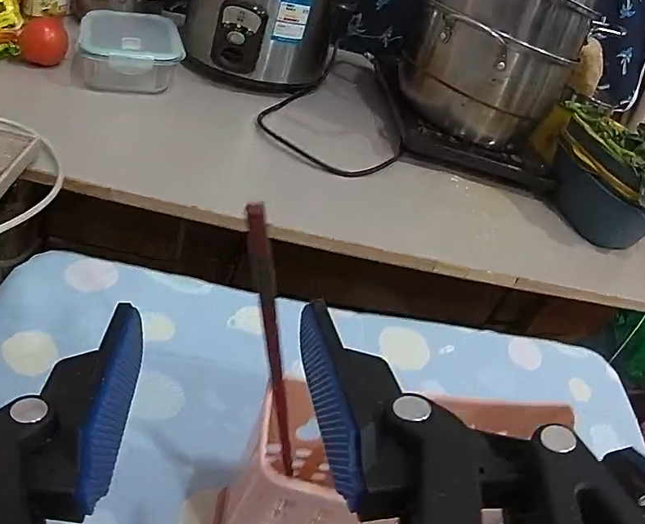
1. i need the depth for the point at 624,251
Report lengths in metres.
0.744 metres.
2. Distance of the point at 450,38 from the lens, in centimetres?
63.5 centimetres.
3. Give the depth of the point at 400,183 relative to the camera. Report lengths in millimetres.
658 millimetres.
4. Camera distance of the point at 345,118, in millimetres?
761 millimetres.
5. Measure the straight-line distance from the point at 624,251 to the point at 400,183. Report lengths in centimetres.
43.4 centimetres.
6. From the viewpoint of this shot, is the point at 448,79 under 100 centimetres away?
Yes.
